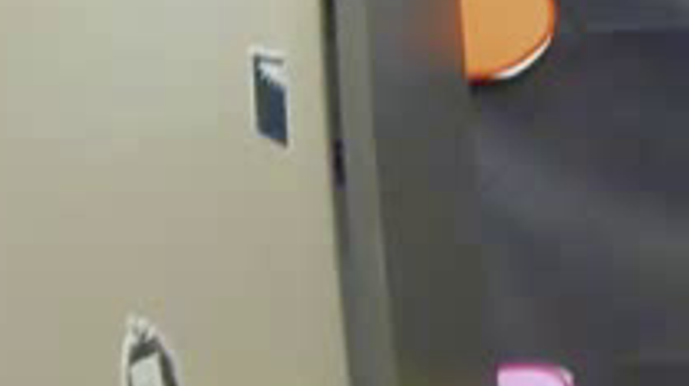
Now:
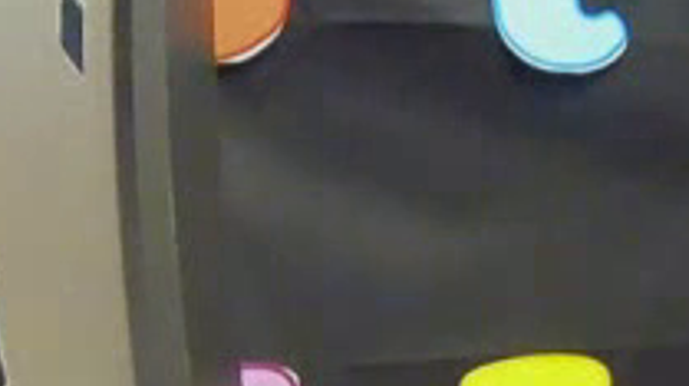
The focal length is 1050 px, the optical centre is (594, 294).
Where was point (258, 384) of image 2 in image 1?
[524, 384]
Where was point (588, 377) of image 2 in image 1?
out of view
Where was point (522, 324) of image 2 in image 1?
out of view
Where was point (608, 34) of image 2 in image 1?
out of view
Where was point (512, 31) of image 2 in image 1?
out of view
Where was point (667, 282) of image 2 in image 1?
out of view
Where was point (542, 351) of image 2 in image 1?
out of view
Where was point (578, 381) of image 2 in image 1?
out of view
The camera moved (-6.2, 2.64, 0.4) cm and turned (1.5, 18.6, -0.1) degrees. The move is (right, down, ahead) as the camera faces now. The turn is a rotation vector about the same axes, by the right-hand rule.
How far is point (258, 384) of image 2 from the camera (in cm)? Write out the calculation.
Match in image 1: (524, 384)
Lens distortion: too large to triangulate
Depth by eye ≈ 89.7 cm
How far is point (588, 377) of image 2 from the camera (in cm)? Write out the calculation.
Match in image 1: out of view, so can't triangulate
Depth by eye ≈ 101.6 cm
